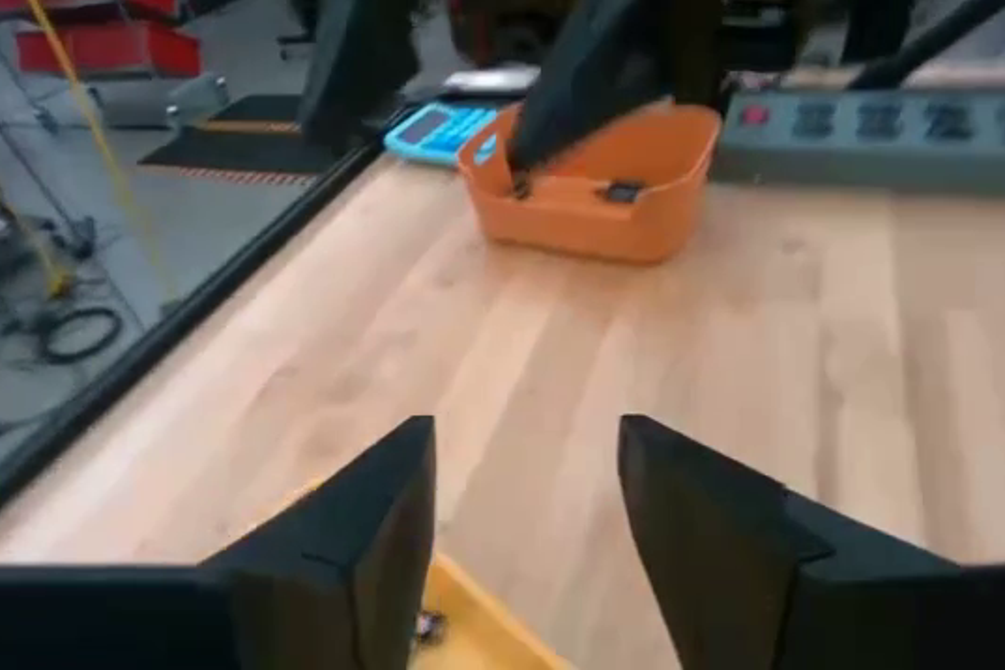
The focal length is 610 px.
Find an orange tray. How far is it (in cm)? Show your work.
Position in the image: (650, 148)
Endpoints: (459, 155), (703, 190)
Size in pixels = sqrt((703 - 459)^2 + (190 - 155)^2) = 246 px
True size: about 21.1 cm
Depth = focal length * true size / size in pixels = 610 * 21.1 / 246 = 52.3 cm
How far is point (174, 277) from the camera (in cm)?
223.7
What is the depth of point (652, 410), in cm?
39.1
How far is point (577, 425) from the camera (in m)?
0.39
